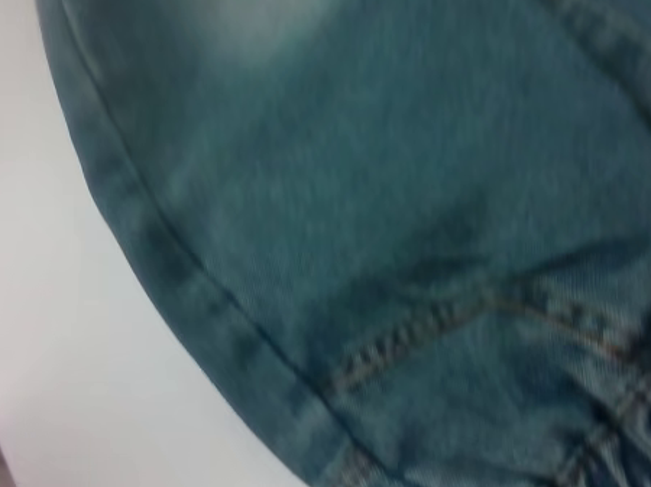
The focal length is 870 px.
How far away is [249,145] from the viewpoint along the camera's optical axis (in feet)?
1.14

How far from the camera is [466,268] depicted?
0.29 metres

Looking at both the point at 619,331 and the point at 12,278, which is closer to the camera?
the point at 619,331

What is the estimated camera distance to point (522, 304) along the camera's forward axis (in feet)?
0.92

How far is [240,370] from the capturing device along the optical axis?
31.4 cm

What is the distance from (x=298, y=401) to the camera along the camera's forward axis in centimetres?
30.0

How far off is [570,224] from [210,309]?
13.4 centimetres

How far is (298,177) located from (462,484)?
0.13 meters

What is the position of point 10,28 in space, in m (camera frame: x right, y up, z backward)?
(-0.161, 0.111, -0.457)

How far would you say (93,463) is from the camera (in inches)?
13.08

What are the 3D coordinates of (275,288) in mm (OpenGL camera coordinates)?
(-18, -16, -319)

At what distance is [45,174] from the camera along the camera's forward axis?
403 millimetres

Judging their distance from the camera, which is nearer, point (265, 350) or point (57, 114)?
point (265, 350)

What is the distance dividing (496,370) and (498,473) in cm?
3.1

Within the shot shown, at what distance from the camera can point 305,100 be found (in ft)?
1.13

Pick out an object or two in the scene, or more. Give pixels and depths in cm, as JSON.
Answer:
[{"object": "shorts", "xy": [456, 172], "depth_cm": 30.6}]

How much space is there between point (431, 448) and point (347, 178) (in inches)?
4.11
